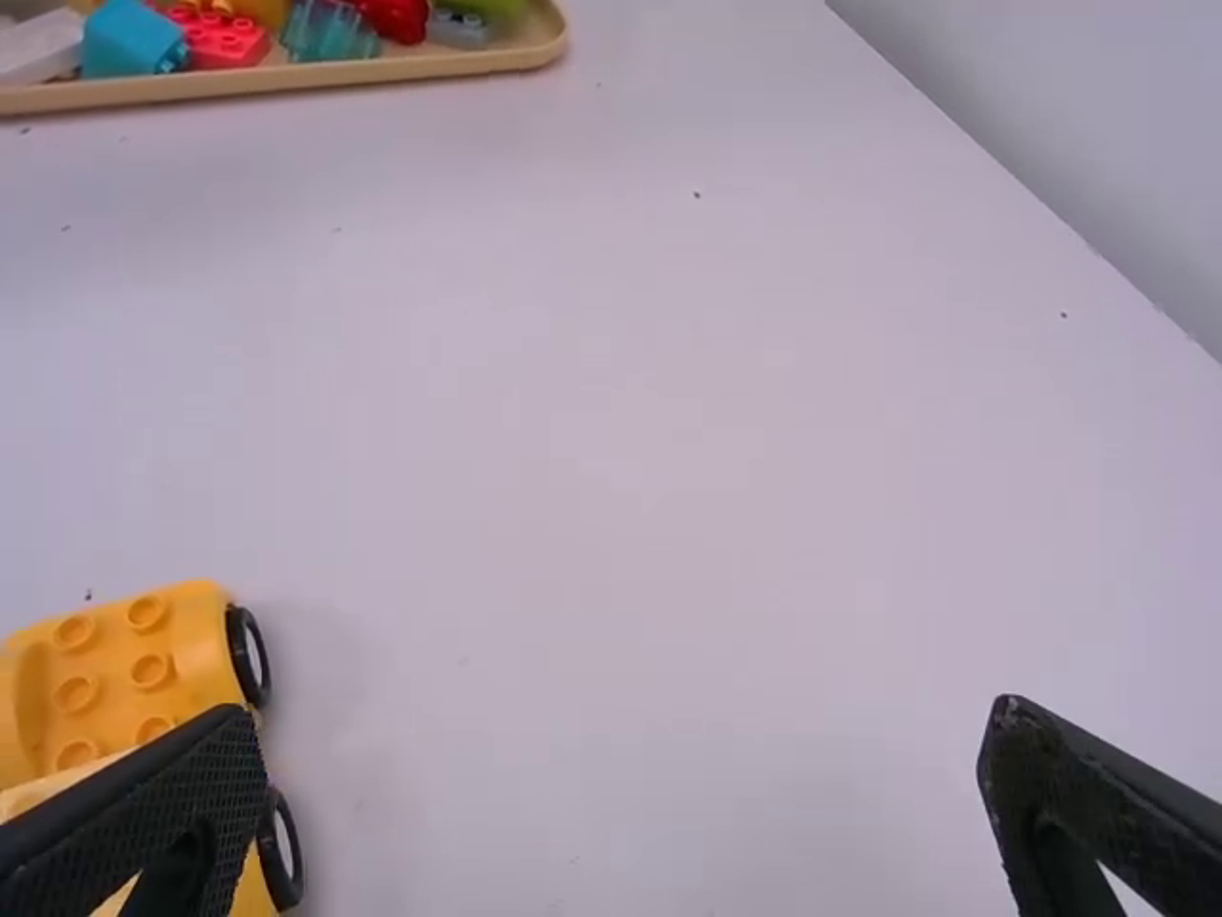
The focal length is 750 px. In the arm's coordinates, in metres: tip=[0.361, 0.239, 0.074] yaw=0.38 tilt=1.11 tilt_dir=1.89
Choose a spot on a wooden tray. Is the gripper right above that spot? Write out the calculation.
Wooden tray: pixel (537, 42)
Where the gripper would land: (567, 881)
Gap right in the image ≈ -0.031 m
Gap up in the image ≈ 0.407 m
Image right, in the arm's axes = (cos(yaw), sin(yaw)) = (cos(0.38), sin(0.38)) = (0.929, 0.371)
Image up, in the arm's axes = (-sin(yaw), cos(yaw)) = (-0.371, 0.929)
Move = gap right · image right + gap up · image up = -0.031 · (0.929, 0.371) + 0.407 · (-0.371, 0.929) = (-0.180, 0.367) m
Target = tip + move = (0.361, 0.239) + (-0.180, 0.367) = (0.181, 0.606) m
Distance to move = √((-0.180)² + 0.367²) = 0.409 m
Lined up (within 0.02 m)? 0.409 ≥ 0.02, so no
